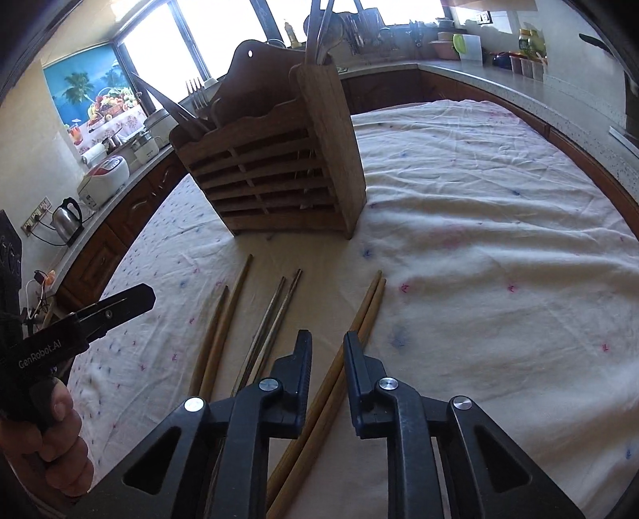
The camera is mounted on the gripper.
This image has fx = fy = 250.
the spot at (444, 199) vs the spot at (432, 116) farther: spot at (432, 116)
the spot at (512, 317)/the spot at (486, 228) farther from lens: spot at (486, 228)
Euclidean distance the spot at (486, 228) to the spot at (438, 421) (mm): 157
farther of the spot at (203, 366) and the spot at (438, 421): spot at (203, 366)
